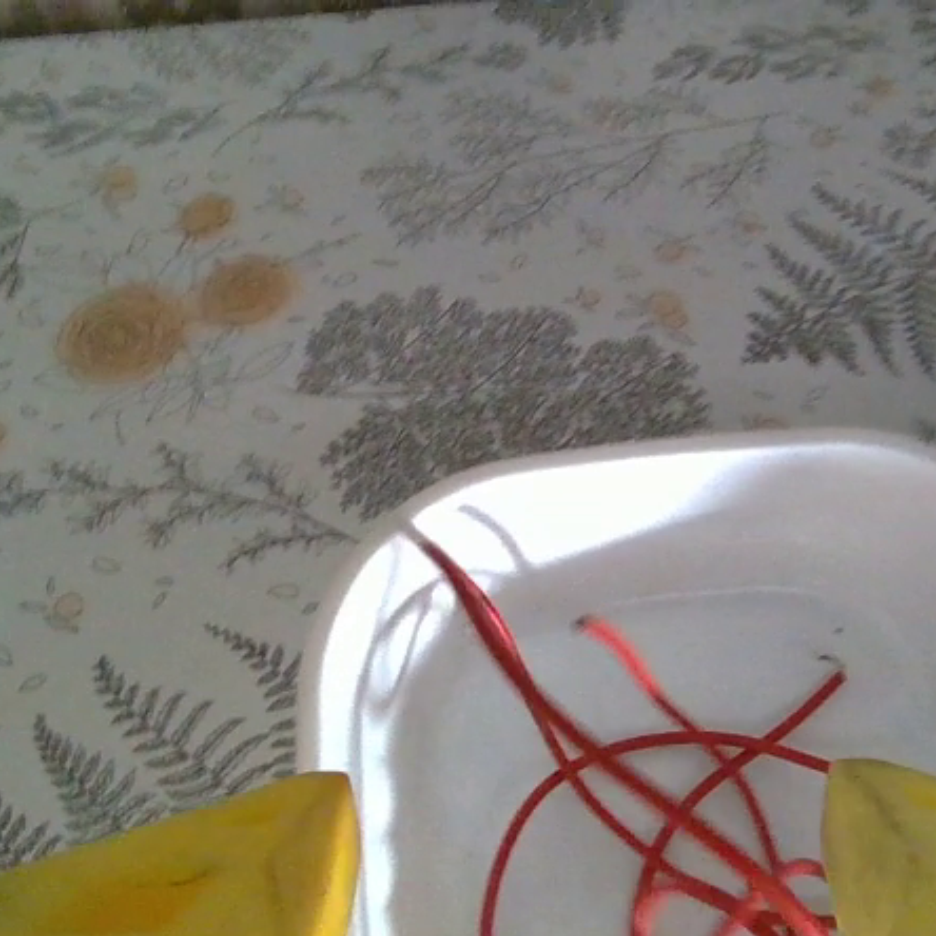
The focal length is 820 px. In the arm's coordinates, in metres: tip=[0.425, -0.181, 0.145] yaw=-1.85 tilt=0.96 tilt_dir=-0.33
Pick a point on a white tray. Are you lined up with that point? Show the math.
White tray: pixel (376, 612)
Going straight down, the gripper lands at: (555, 888)
Error right in the image ≈ -0.040 m
Error up in the image ≈ 0.049 m
Image right, in the arm's axes = (cos(yaw), sin(yaw)) = (cos(-1.85), sin(-1.85)) = (-0.276, -0.961)
Image up, in the arm's axes = (-sin(yaw), cos(yaw)) = (0.961, -0.276)
Move = error right · image right + error up · image up = -0.040 · (-0.276, -0.961) + 0.049 · (0.961, -0.276) = (0.058, 0.025) m
Goal = tip + move = (0.425, -0.181) + (0.058, 0.025) = (0.483, -0.156) m
Distance to move = √(0.058² + 0.025²) = 0.063 m
Lined up (within 0.02 m)? 0.063 ≥ 0.02, so no
